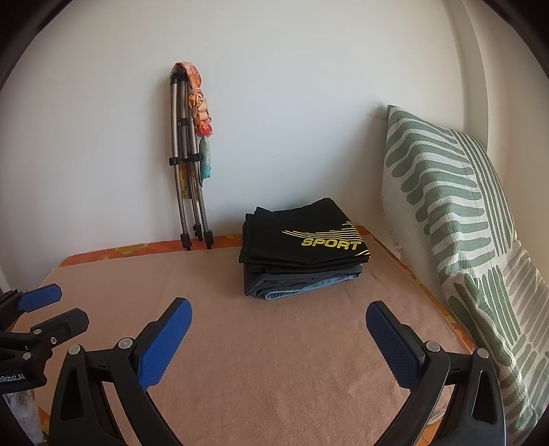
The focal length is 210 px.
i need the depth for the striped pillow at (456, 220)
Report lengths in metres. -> 0.364 metres
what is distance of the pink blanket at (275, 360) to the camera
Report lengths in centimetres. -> 28.7 centimetres
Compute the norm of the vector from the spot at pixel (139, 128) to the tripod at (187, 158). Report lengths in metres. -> 0.186 metres
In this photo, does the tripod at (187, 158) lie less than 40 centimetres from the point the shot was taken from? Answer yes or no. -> No
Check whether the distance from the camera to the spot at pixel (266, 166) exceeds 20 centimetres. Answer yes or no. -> Yes
